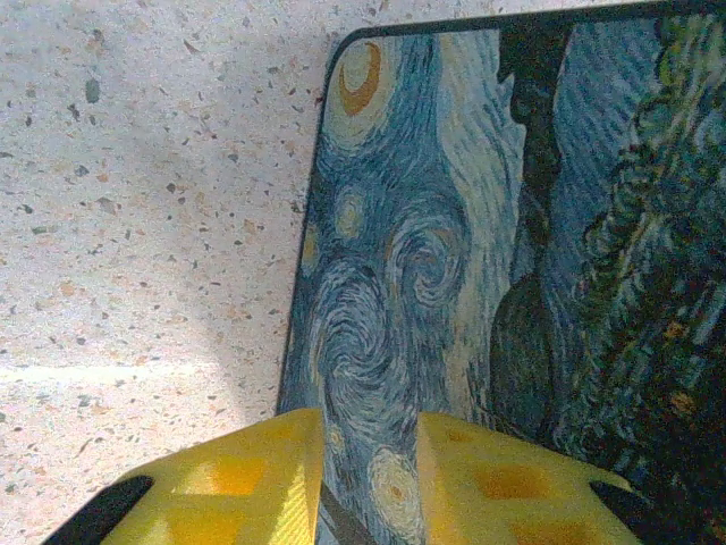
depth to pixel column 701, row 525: 6 centimeters
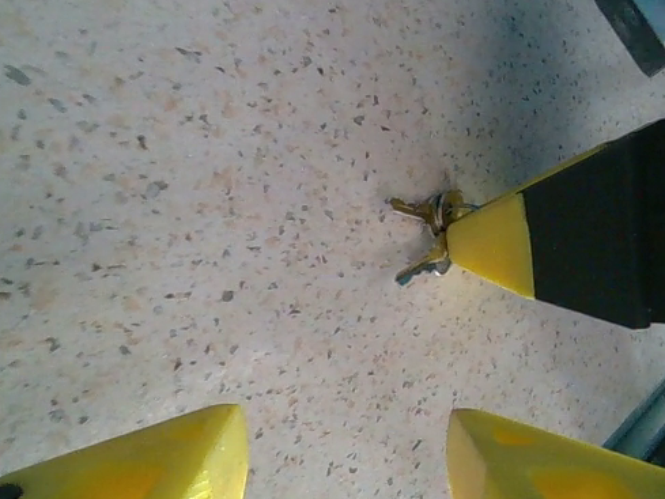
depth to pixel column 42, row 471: 7 centimeters
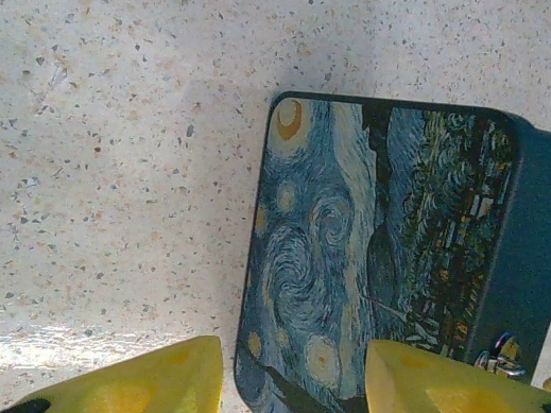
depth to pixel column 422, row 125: 14 centimeters
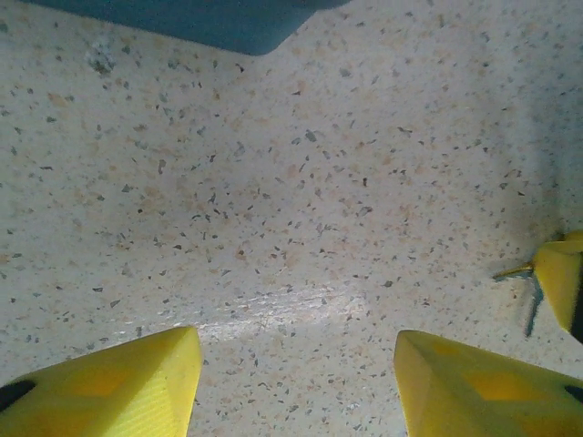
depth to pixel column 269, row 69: 12 centimeters
